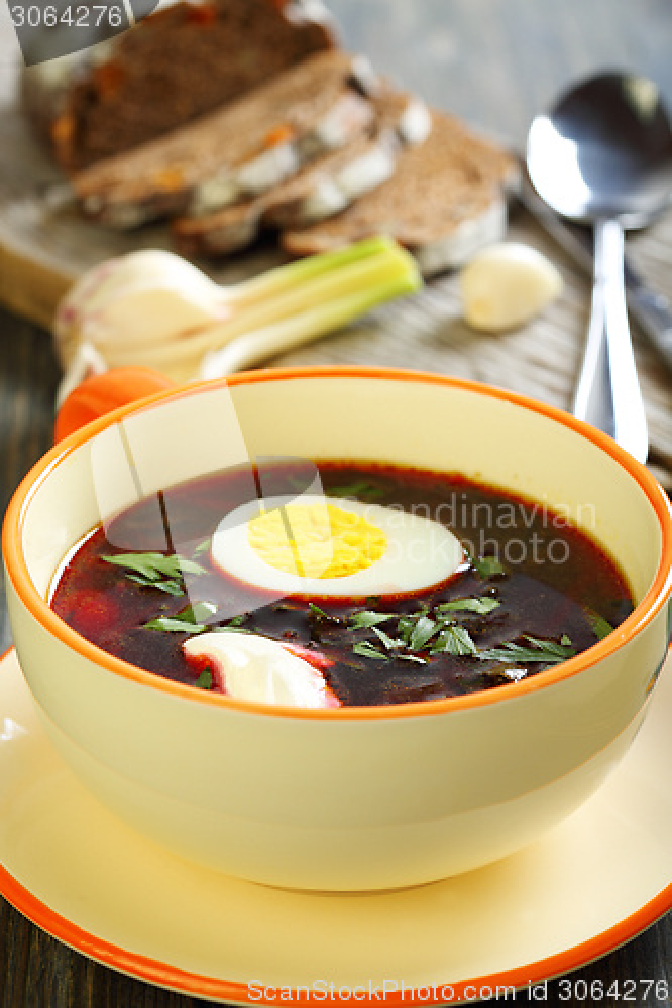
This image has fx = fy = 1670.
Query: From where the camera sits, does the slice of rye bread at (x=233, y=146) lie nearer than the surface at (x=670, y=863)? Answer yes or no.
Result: no
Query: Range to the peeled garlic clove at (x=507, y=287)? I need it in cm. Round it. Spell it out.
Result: fifty-one centimetres
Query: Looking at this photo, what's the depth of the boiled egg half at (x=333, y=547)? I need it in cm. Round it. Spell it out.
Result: thirty-two centimetres
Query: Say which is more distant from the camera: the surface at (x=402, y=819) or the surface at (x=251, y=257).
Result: the surface at (x=251, y=257)
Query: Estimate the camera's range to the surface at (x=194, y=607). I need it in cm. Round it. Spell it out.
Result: thirty centimetres
